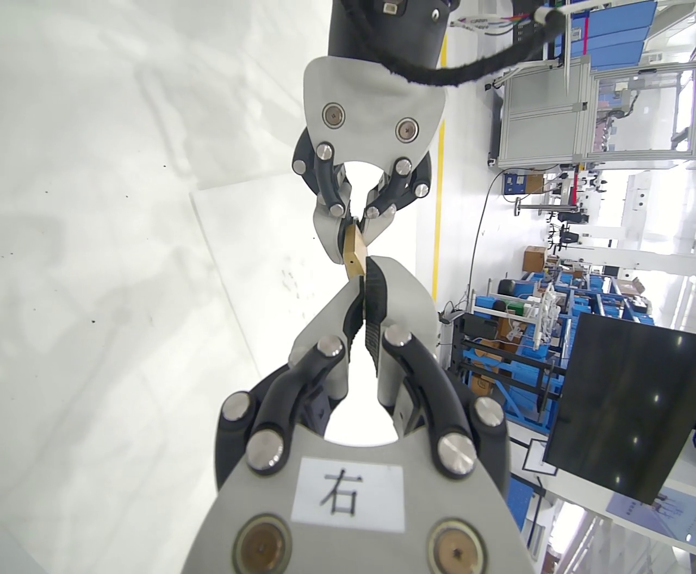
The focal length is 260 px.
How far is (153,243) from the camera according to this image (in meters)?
0.216

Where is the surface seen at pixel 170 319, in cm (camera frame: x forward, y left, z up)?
(23.5, 17.1, -4.4)

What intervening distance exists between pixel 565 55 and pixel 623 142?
108.0 centimetres

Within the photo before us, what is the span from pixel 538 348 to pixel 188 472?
3.052 m

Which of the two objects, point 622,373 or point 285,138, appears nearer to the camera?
point 285,138

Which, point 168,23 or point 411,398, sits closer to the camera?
point 411,398

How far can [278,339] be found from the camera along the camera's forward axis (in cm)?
32.0

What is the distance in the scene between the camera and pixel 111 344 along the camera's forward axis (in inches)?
8.08

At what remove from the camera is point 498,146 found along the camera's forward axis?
288.0 cm

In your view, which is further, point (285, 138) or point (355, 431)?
point (355, 431)

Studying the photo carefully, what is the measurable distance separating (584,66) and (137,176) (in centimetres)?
339.1

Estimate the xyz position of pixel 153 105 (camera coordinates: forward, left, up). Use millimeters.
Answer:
(197, 162, 137)

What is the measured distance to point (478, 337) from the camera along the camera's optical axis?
2229 millimetres

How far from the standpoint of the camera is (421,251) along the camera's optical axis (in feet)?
6.632

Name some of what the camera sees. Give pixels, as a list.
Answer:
- brass padlock (352, 252)

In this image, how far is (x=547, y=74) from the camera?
2257 mm

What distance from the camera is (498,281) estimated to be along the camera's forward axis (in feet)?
12.667

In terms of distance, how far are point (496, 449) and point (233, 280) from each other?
26.4 centimetres
